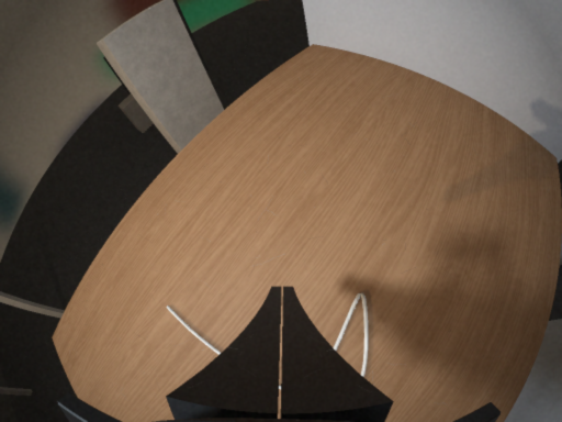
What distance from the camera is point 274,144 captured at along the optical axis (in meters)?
0.331

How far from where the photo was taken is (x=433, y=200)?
0.246 meters

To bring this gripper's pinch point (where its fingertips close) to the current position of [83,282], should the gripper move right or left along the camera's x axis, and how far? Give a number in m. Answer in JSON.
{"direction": "left", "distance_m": 0.354}

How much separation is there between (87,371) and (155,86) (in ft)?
4.214

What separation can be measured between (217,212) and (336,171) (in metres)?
0.165

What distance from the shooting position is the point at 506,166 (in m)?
0.239

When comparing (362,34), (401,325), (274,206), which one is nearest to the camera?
(401,325)

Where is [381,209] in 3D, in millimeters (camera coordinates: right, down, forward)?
(120, -2, 256)

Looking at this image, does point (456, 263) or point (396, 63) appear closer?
point (456, 263)

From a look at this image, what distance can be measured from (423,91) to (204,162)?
1.368 ft

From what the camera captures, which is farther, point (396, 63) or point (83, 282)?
point (396, 63)

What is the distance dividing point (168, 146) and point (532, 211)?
208.0 cm

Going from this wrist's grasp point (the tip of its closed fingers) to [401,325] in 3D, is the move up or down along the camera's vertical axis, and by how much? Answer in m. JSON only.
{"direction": "down", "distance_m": 0.068}

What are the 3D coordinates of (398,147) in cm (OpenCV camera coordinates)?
(16.8, -9.0, 28.9)

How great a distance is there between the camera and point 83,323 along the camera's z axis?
0.837ft

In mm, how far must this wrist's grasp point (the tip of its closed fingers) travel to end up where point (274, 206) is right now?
162

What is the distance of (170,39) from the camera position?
2.920 feet

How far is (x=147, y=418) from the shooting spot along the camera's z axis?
179mm

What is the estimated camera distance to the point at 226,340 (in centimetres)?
22.2

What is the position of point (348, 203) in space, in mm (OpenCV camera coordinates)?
(81, -9, 267)

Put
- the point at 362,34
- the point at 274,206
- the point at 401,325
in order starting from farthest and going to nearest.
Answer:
the point at 362,34 > the point at 274,206 > the point at 401,325

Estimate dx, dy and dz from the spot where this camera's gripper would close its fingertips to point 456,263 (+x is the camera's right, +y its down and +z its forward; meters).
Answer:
(0.202, 0.010, 0.074)

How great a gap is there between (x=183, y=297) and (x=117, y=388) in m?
0.198

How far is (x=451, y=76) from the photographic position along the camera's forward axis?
1.027 ft

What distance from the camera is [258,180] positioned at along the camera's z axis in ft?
1.006

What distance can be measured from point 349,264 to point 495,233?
21.0cm
